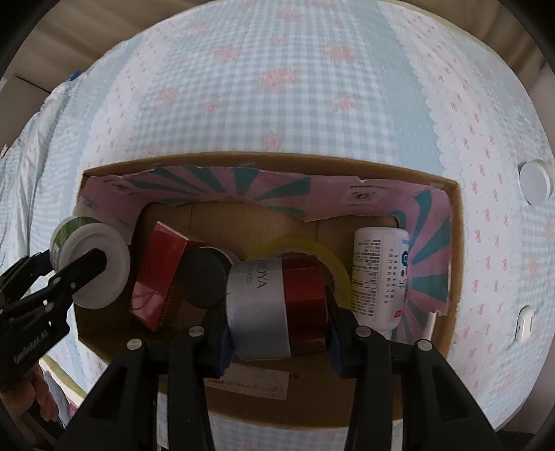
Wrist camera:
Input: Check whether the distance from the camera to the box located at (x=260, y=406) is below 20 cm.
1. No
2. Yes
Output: 2. Yes
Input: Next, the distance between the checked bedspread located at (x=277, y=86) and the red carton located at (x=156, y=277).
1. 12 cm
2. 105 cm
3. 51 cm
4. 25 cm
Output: 4. 25 cm
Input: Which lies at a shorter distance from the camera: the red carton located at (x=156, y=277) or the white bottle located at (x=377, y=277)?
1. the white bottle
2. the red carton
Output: 1. the white bottle
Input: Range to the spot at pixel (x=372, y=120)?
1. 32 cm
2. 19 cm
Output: 2. 19 cm
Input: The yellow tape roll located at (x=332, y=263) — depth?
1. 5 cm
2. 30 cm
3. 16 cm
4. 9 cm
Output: 3. 16 cm
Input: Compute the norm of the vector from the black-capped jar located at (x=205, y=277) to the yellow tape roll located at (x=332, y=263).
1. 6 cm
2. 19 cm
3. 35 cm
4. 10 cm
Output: 4. 10 cm
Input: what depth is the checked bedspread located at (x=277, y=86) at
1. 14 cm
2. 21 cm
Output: 2. 21 cm
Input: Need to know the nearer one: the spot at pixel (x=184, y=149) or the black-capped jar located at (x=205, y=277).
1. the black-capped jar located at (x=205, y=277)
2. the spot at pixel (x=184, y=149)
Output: 1. the black-capped jar located at (x=205, y=277)
